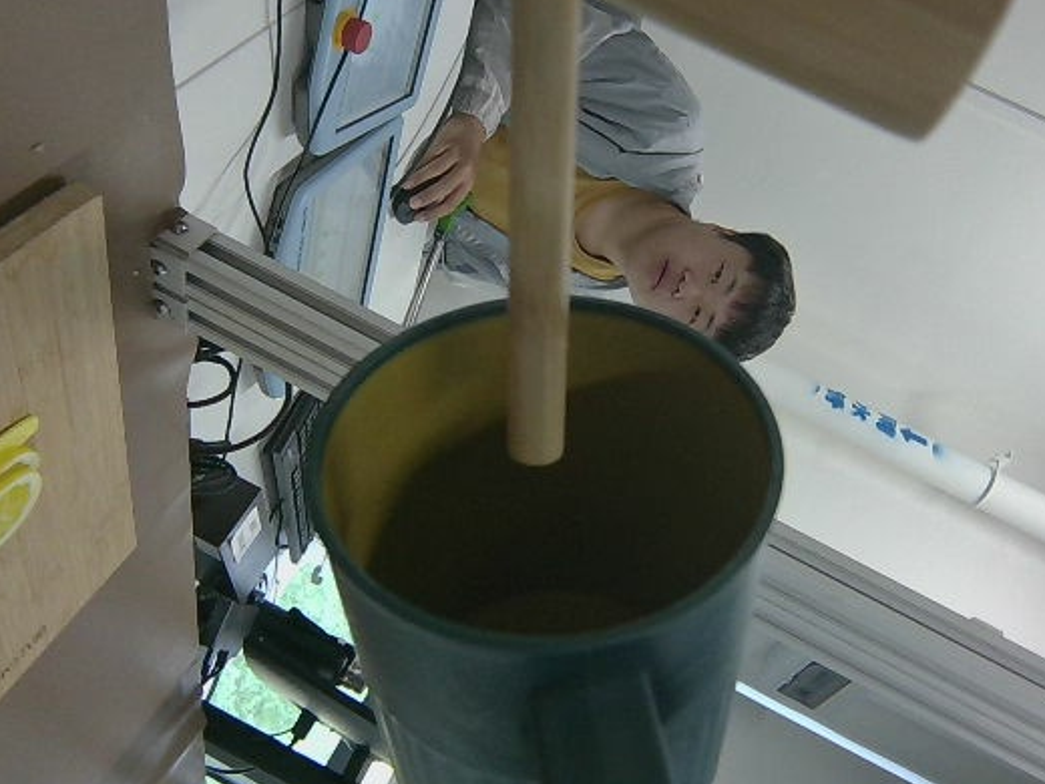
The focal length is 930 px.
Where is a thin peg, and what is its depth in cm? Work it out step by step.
Location: (539, 196)
Opposite edges: (510, 216), (574, 217)
Span in the image = sqrt((574 - 510)**2 + (217 - 216)**2) = 64 px
Physical span ~ 1.0 cm
Distance from the camera = focal length * physical span / span in the image = 930 * 1.0 / 64 = 14.5 cm
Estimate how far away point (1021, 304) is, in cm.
247.7
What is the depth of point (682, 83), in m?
1.441
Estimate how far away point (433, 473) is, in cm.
19.8
